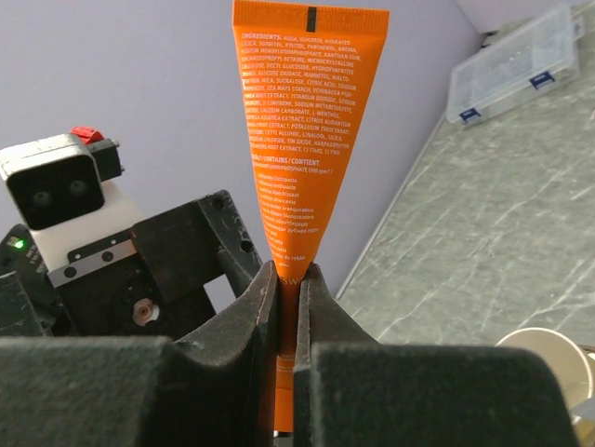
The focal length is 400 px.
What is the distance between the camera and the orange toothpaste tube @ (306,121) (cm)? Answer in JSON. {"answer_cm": 11.5}
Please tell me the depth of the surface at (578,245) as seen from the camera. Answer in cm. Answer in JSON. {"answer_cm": 45.0}
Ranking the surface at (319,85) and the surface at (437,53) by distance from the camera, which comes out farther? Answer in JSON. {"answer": "surface at (437,53)"}
